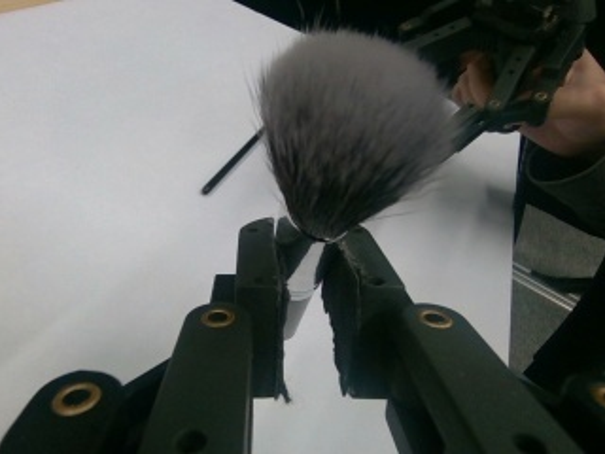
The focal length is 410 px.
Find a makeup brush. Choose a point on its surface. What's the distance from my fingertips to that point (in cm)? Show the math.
Where the fingertips would meet: at (299, 254), depth ≈ 11.4 cm
Makeup brush: at (350, 133), depth ≈ 6.5 cm
Forward = object depth - fingertip depth = 6.5 - 11.4 = -4.9 cm
Right of the fingertips ≈ 0.4 cm
Down from the fingertips ≈ -2.2 cm
Distance = sqrt(forward^2 + right^2 + down^2) = sqrt((-4.9)^2 + 0.4^2 + (-2.2)^2) = 5.4 cm
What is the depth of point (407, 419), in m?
0.067
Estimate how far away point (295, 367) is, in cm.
21.9
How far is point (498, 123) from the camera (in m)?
0.239
